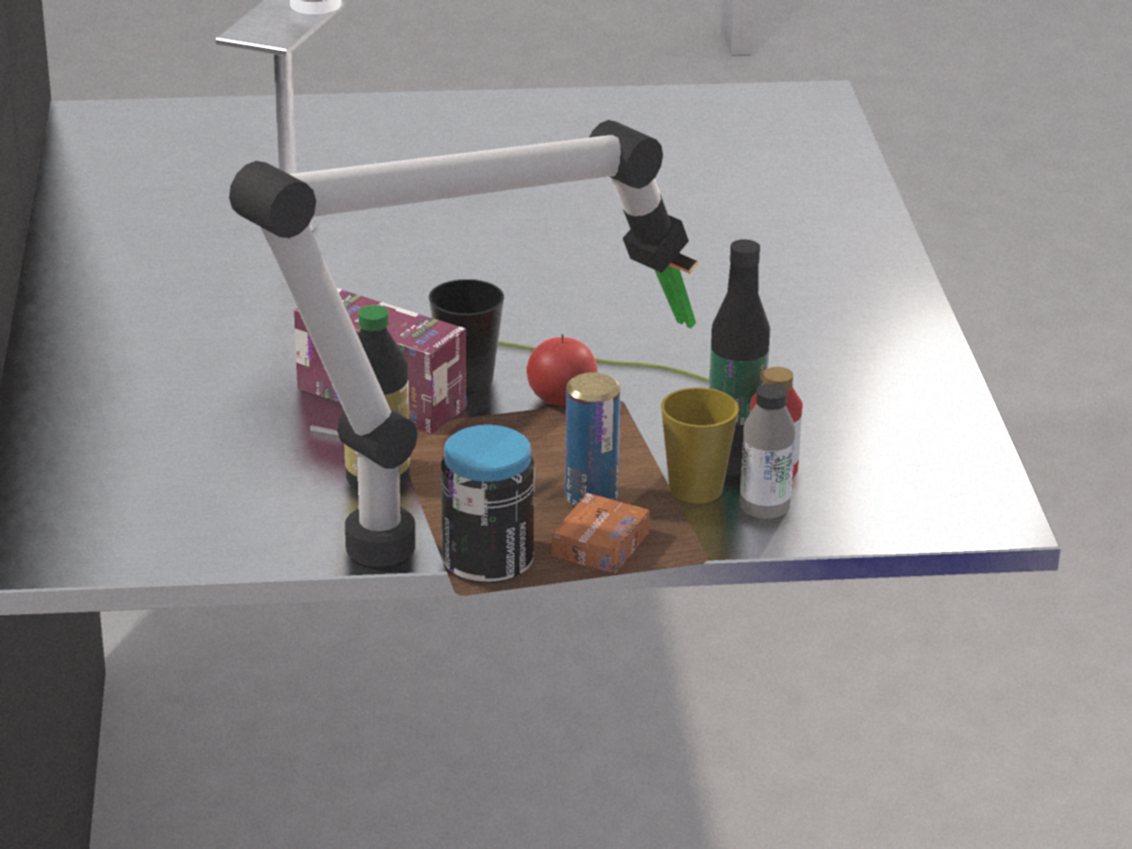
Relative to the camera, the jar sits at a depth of 2.50 metres.
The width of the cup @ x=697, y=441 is 0.06 metres.
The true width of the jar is 0.09 metres.
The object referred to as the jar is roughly 0.15 metres long.
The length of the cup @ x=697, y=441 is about 0.12 metres.
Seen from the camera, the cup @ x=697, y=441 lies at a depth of 2.63 metres.
